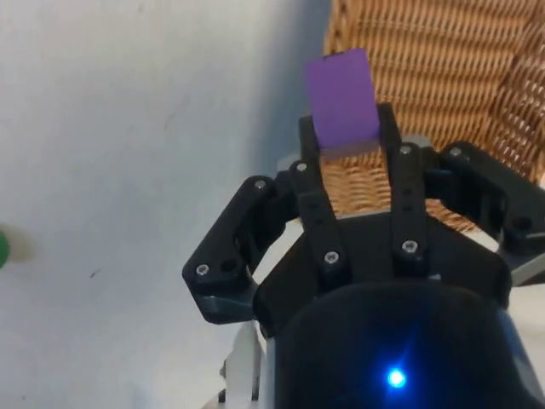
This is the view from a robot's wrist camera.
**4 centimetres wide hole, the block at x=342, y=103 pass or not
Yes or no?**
Yes

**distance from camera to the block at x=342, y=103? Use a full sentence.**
The estimated depth of the block at x=342, y=103 from the camera is 21 centimetres.

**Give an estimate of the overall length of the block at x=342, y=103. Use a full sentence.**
The object referred to as the block at x=342, y=103 is roughly 4 centimetres long.

